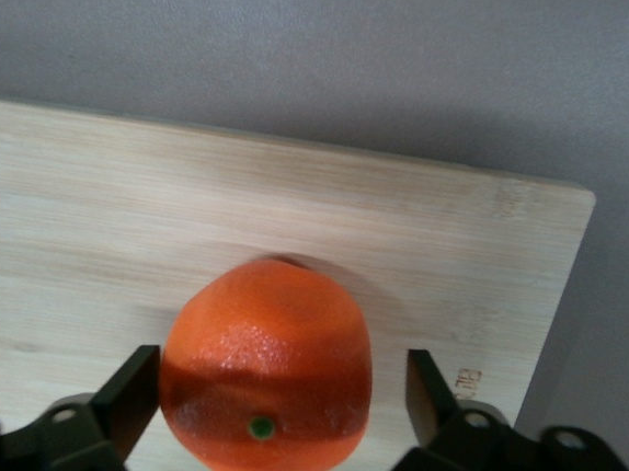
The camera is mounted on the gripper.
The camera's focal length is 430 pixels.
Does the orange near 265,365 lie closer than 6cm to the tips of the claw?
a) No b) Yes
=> b) Yes
